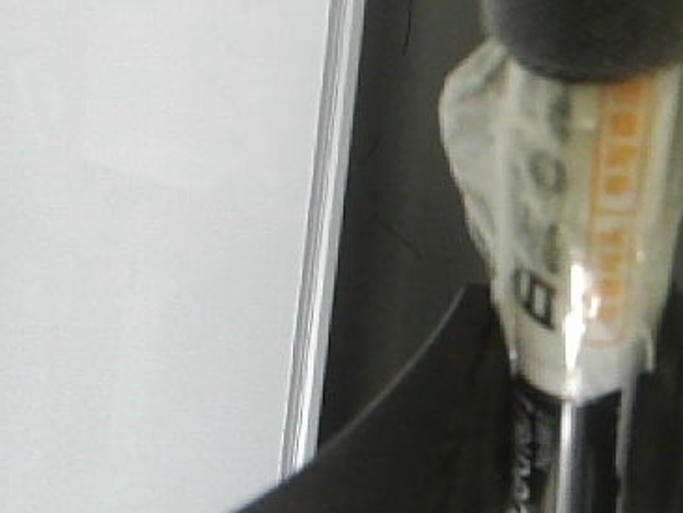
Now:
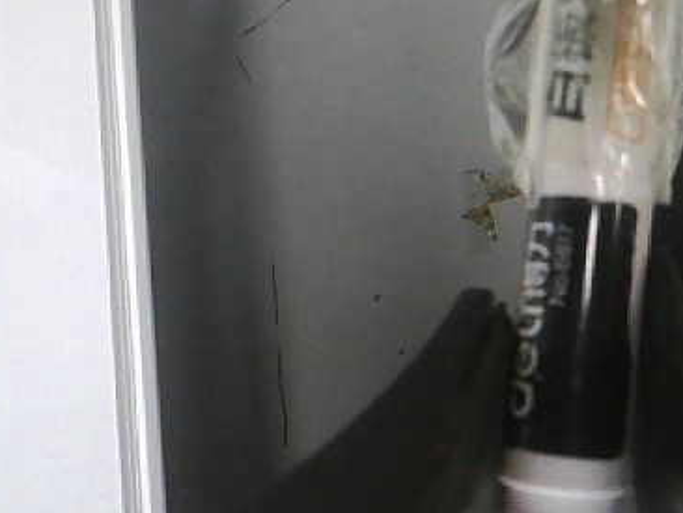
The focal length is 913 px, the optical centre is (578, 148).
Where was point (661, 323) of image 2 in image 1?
on the gripper
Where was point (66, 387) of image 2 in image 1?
out of view
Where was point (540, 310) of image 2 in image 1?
moved
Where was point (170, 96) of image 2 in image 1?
out of view
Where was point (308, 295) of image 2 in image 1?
out of view
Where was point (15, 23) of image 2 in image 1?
out of view
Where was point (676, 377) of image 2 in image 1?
on the gripper
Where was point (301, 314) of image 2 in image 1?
out of view
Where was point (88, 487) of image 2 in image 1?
out of view
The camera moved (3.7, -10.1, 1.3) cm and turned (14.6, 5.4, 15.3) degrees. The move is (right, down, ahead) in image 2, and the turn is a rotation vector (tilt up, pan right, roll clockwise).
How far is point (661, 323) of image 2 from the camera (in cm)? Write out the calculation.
Same point in image 1: it moves with the camera, so can't triangulate
Estimated depth ≈ 10.7 cm
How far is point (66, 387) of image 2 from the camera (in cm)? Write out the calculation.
Same point in image 1: out of view, so can't triangulate
Estimated depth ≈ 36.8 cm
